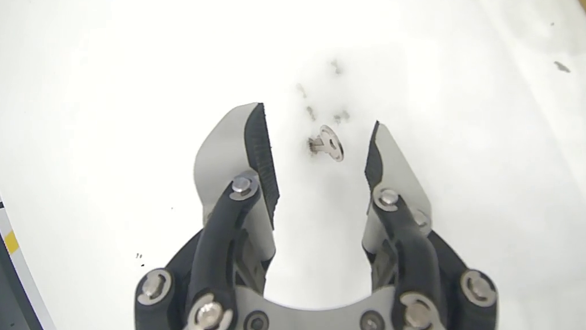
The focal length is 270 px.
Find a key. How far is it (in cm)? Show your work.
Position in the image: (326, 142)
Endpoints: (317, 136), (342, 160)
Apparent size = √((342 − 317)² + (160 − 136)²) = 35 px
Actual size ≈ 1.9 cm
Depth = focal length × actual size / apparent size = 270 × 1.9 / 35 = 14.7 cm
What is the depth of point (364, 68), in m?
0.147
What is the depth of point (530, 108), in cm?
12.8
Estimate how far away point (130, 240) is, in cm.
19.8
